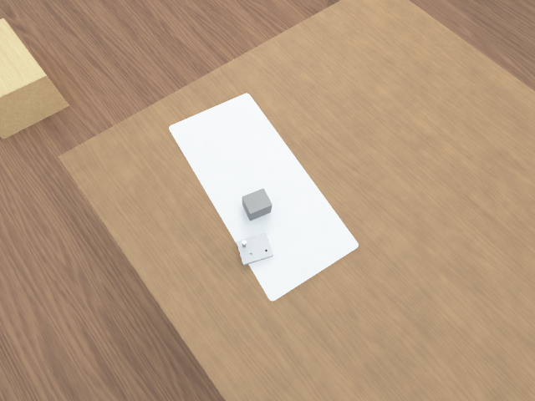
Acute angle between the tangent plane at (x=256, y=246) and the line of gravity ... 90 deg
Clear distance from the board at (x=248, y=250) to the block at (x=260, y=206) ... 3.9 cm
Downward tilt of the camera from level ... 66 deg
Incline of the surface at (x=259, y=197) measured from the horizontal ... 0 deg
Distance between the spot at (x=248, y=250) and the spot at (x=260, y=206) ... 9.5 cm
